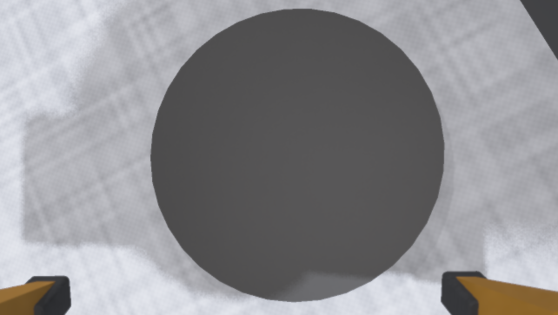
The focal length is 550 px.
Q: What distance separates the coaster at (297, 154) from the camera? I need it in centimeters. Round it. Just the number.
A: 17
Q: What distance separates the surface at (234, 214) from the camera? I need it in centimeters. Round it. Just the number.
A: 17
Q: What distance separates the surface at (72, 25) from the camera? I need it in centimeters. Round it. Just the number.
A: 19
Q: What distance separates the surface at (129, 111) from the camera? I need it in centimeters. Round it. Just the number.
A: 18
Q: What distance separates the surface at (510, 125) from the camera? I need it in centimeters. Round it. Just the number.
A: 16
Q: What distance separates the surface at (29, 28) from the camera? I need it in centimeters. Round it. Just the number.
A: 19
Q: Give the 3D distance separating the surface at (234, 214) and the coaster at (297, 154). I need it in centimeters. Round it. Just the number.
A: 3
